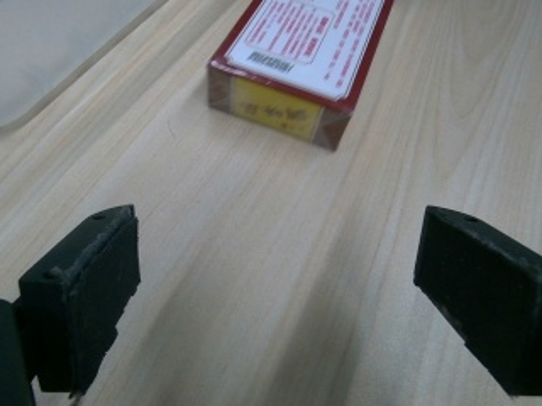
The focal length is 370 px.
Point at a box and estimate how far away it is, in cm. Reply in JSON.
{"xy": [288, 63], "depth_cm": 14.2}
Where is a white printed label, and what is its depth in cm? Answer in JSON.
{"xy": [302, 43], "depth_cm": 14.8}
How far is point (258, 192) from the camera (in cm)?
14.3
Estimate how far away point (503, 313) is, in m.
0.068
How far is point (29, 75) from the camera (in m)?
0.138
